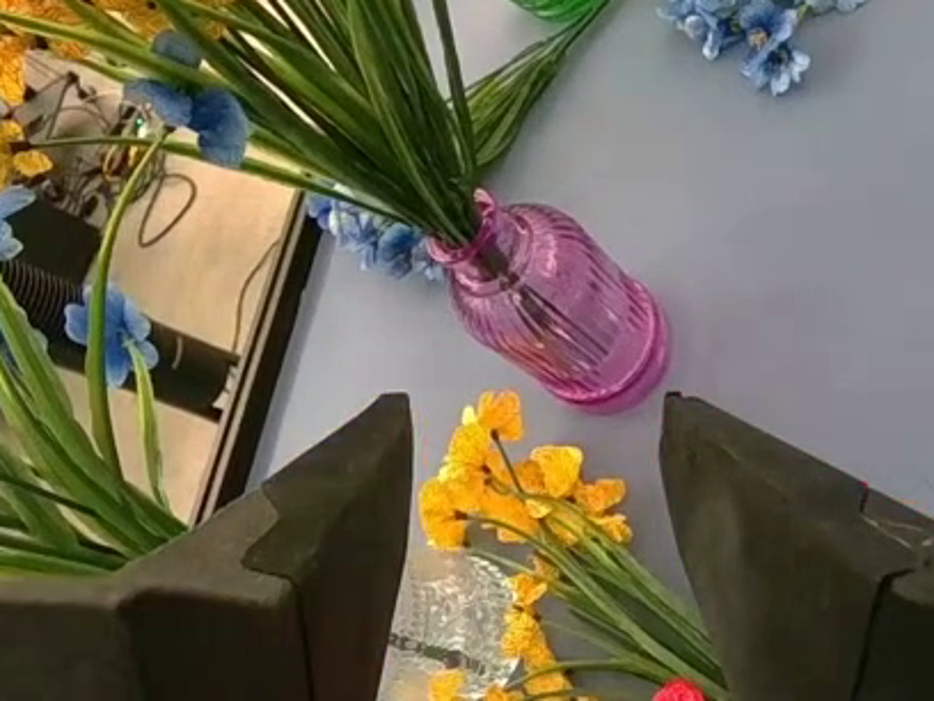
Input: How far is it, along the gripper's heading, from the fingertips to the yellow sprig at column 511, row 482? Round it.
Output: 17 cm
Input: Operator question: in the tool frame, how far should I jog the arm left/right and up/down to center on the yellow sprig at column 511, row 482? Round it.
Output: right by 1 cm, then down by 13 cm
